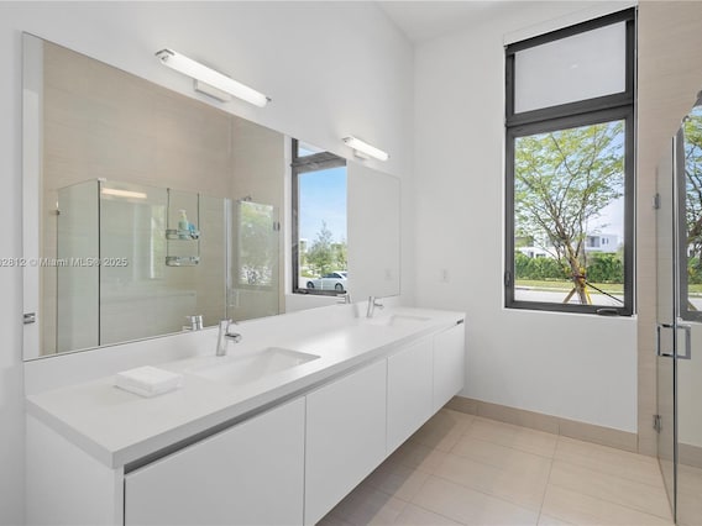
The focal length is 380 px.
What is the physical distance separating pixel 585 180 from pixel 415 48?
5.75 ft

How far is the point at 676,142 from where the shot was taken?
64.3 inches

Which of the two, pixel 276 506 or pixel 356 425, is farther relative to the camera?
pixel 356 425

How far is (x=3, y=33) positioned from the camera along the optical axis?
1.10 metres

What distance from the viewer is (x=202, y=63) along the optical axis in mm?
1587

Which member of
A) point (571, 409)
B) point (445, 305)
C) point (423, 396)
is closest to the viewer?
point (423, 396)

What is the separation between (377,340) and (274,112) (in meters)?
1.23

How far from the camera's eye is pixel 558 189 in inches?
106

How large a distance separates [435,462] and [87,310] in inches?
76.9

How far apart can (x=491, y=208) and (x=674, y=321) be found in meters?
1.39

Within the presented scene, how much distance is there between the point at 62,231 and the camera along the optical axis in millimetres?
1191

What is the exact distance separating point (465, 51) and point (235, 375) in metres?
2.87

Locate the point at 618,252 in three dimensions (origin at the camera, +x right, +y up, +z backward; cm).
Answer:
(178, 7, -247)

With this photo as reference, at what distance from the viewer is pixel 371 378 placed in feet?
5.45

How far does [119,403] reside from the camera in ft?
3.44

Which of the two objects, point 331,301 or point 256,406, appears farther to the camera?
point 331,301

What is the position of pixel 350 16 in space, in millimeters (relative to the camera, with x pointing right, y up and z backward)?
(-2, 1586, -2461)

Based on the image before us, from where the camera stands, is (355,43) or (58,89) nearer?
(58,89)

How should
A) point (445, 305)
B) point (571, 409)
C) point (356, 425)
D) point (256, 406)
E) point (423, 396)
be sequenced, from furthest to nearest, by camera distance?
1. point (445, 305)
2. point (571, 409)
3. point (423, 396)
4. point (356, 425)
5. point (256, 406)

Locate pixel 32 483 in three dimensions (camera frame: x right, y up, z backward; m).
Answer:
(-0.88, -0.61, -1.09)

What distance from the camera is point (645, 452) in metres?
2.30

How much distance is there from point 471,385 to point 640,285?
134 cm

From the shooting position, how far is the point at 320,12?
2.21 m
